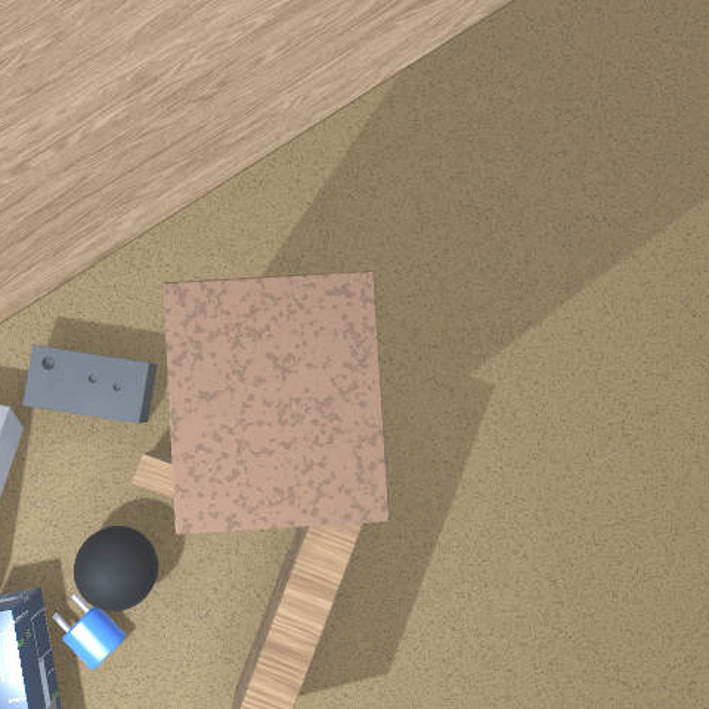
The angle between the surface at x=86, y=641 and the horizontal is 2 degrees.
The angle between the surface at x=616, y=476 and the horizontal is 0 degrees.
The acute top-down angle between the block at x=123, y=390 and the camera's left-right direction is 9 degrees.
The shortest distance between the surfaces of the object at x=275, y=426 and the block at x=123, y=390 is 1.9 inches.
